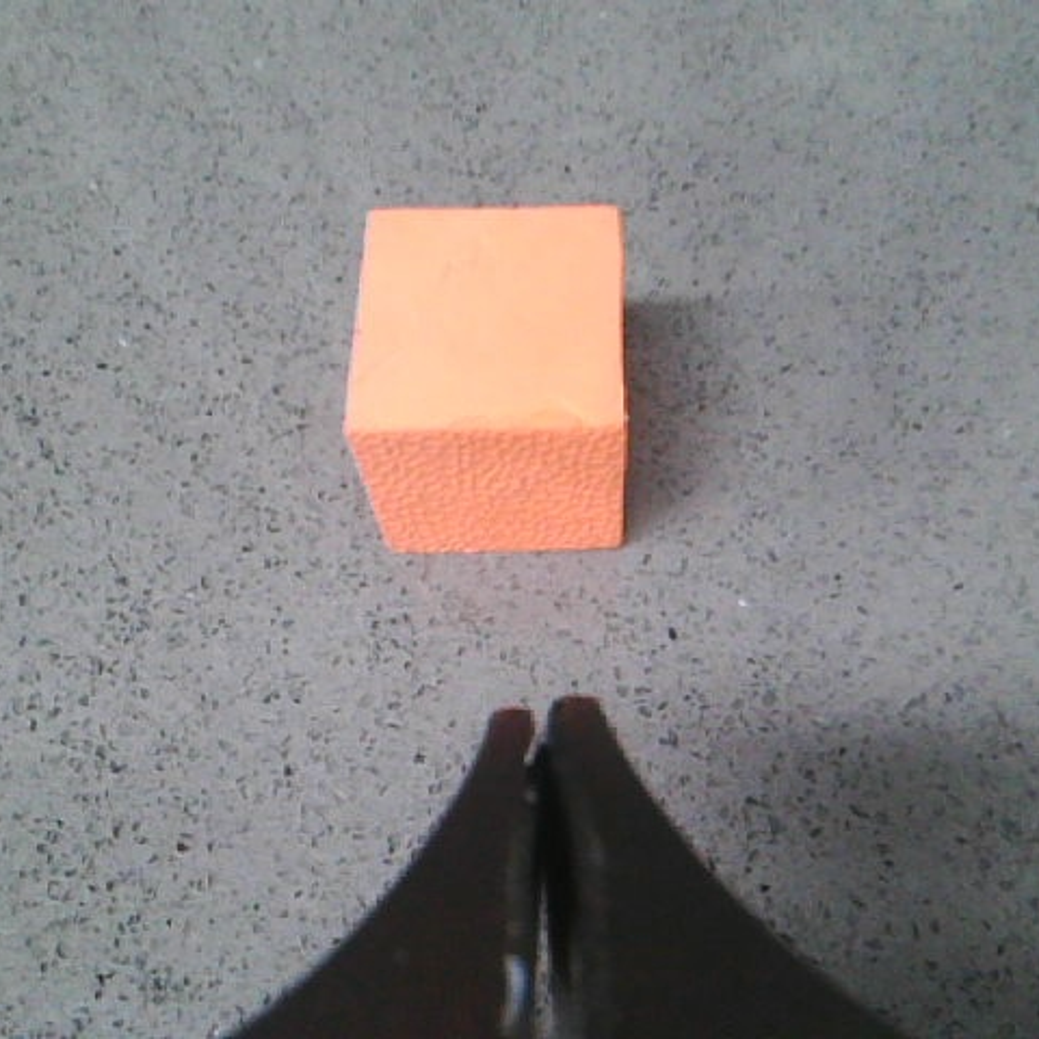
Width-wise, the orange cube comes in at 5.9 cm.
From where the picture was taken, the orange cube is about 22.8 cm away.
